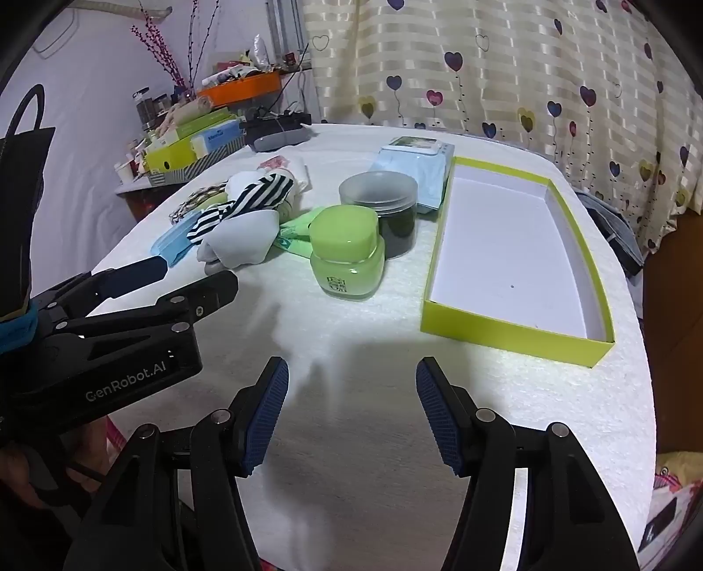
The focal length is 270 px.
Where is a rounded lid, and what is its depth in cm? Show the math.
Position in the image: (345, 230)
Edges: (309, 233), (377, 233)
Span in the image = 377 − 309 = 68 px
Real span ≈ 4.7 cm
Depth = focal length × real span ÷ span in the image = 270 × 4.7 ÷ 68 = 18.7 cm
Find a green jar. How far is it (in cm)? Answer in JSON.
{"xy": [347, 256], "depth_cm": 18.0}
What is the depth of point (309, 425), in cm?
14.9
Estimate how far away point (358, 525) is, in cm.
10.4
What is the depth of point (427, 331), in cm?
18.4
